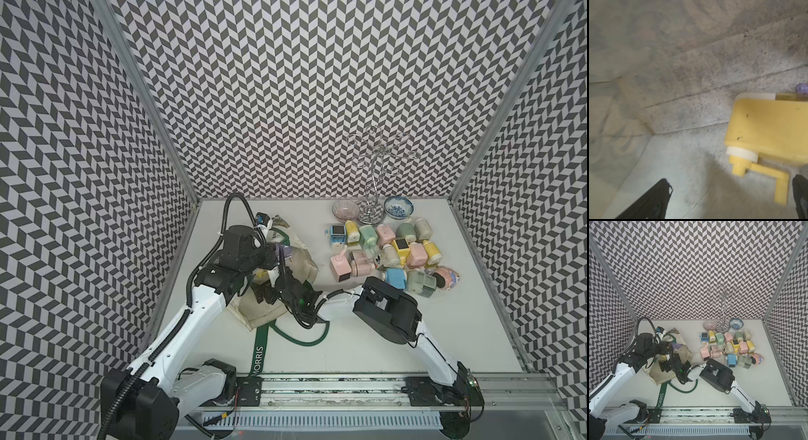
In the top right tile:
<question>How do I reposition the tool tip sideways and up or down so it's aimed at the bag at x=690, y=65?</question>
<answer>Move 4.6 cm left and 6.1 cm up to align with the bag at x=690, y=65.</answer>
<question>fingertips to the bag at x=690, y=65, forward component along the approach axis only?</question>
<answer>13.9 cm or so.</answer>
